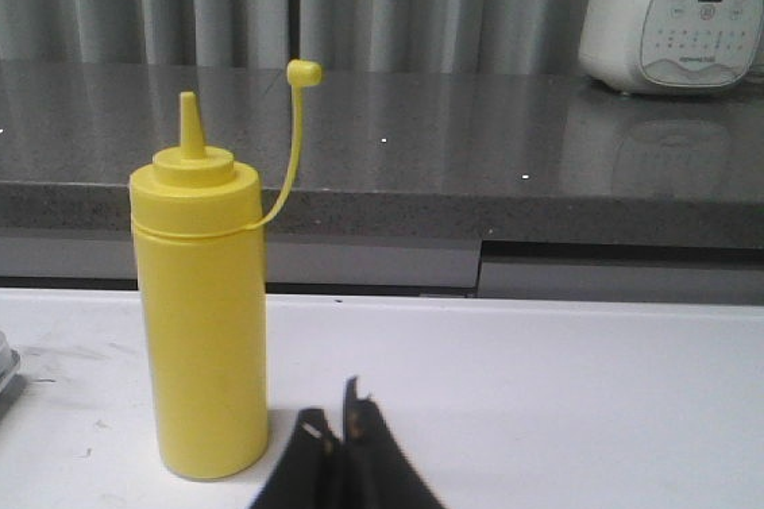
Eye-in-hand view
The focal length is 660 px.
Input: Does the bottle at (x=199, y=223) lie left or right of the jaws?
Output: left
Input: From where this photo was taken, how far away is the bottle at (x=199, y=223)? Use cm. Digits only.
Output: 29.7
